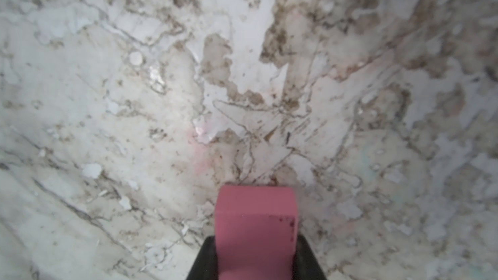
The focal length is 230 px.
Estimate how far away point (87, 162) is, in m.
0.092
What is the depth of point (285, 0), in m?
0.070
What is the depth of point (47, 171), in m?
0.094
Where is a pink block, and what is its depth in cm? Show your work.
Location: (255, 213)
Endpoints: (217, 255), (293, 255)
Span in pixels = 293 - 217 = 76 px
True span ~ 2.7 cm
Distance from the camera = focal length * true span / span in pixels = 230 * 2.7 / 76 = 8.2 cm
